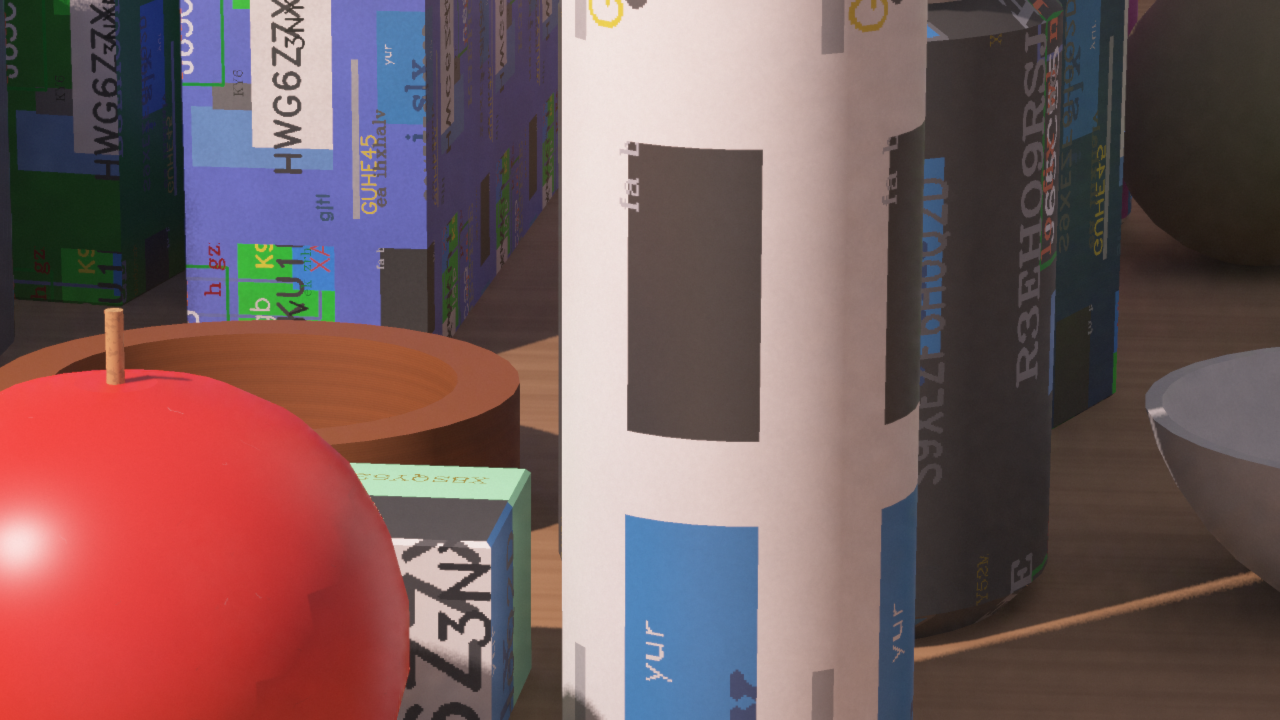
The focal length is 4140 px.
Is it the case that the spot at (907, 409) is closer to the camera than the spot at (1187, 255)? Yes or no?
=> yes
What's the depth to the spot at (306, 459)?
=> 22.1 inches
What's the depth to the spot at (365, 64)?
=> 33.9 inches
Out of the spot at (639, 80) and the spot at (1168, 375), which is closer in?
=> the spot at (639, 80)
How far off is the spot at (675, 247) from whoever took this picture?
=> 23.1 inches
